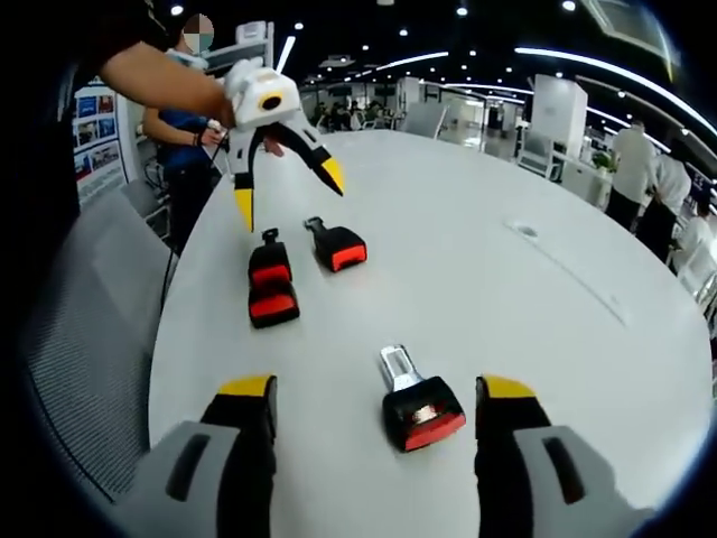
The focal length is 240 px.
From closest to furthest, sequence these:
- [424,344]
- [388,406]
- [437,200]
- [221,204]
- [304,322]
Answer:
[388,406]
[424,344]
[304,322]
[437,200]
[221,204]

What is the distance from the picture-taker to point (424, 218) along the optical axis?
402 millimetres

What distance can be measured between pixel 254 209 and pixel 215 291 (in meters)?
0.26

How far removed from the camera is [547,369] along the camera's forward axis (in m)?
0.17

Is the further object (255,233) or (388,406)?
(255,233)

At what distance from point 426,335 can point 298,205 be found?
37.2cm

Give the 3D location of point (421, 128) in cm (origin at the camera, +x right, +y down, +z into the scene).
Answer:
(38.6, -102.5, 140.4)

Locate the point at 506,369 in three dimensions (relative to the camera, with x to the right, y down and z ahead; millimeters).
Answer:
(131, 89, 180)

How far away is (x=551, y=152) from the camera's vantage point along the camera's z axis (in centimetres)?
184.9

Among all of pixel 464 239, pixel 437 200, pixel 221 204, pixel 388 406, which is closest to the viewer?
pixel 388 406

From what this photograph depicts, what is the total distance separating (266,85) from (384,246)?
0.860 ft

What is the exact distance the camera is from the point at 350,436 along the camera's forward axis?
0.15m

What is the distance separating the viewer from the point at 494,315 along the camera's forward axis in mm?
230

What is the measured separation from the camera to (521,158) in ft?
7.30

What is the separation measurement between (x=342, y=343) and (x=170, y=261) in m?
0.34

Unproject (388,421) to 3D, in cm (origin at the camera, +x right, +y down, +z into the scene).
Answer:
(1.5, 10.6, 14.6)

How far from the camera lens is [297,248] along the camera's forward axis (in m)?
0.34

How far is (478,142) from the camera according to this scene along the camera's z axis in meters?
4.79

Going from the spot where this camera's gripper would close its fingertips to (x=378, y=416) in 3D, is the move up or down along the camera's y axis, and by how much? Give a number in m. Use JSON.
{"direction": "down", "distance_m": 0.048}

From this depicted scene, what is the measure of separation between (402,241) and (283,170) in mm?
575

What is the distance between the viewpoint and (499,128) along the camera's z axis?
4395 mm

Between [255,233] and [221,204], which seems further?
[221,204]

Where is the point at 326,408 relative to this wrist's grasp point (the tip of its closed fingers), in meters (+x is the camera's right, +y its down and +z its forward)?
(-0.036, 0.045, 0.039)

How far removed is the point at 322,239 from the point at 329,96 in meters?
6.75

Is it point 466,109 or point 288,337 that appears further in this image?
point 466,109

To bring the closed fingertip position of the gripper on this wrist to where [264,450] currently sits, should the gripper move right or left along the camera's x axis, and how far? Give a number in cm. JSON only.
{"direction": "left", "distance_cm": 4.2}

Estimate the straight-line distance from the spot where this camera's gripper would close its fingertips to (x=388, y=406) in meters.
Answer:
0.04
